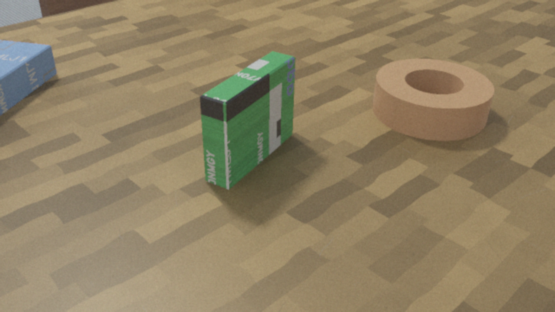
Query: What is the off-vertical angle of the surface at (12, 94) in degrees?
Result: 0 deg
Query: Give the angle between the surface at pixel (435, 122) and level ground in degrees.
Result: 90 deg
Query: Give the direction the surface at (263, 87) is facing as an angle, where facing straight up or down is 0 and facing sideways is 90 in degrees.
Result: 90 deg
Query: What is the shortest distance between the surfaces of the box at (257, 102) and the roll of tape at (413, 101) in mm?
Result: 51 mm
